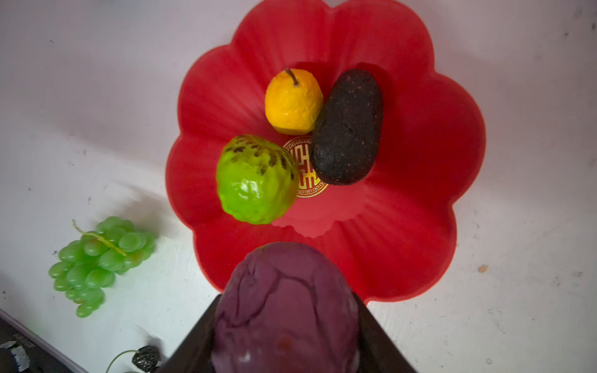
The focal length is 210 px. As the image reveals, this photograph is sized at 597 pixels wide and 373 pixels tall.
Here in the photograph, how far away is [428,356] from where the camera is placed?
0.641ft

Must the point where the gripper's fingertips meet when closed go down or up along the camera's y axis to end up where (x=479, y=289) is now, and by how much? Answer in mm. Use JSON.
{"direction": "down", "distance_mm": 36}

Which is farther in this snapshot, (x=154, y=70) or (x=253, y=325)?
(x=154, y=70)

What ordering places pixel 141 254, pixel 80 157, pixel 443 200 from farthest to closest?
1. pixel 80 157
2. pixel 141 254
3. pixel 443 200

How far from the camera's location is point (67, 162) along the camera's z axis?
0.307 metres

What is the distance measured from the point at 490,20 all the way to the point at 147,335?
490 millimetres

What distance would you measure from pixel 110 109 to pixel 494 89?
1.405ft

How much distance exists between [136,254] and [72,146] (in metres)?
0.207

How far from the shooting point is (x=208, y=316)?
0.253 ft

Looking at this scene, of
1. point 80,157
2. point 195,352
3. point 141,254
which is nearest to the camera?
point 195,352

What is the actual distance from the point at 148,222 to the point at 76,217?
0.134 metres

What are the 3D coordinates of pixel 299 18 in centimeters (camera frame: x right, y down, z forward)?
(1.0, -13.0, 17.4)

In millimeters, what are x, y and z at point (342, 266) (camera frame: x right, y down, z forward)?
(49, 68, 187)

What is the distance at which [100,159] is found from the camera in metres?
0.291

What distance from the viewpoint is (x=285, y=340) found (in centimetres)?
6.5

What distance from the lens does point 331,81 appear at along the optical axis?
202 mm

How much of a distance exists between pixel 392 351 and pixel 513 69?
235mm

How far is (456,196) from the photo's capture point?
142 mm

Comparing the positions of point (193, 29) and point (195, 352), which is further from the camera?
point (193, 29)

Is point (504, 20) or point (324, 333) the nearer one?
point (324, 333)

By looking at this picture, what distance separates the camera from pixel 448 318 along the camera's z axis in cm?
19.0

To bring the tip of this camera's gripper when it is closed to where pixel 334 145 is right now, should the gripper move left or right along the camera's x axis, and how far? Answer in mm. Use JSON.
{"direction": "right", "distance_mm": 36}

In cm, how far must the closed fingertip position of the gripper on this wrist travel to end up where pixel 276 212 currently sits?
8.4

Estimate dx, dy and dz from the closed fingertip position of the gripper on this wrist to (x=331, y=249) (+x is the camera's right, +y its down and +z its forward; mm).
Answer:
(42, 7, 106)

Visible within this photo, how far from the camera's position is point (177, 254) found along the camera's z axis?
26.4 centimetres

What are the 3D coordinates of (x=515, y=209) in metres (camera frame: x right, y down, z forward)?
(0.191, 0.019, 0.176)

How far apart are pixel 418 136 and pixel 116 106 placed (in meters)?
0.359
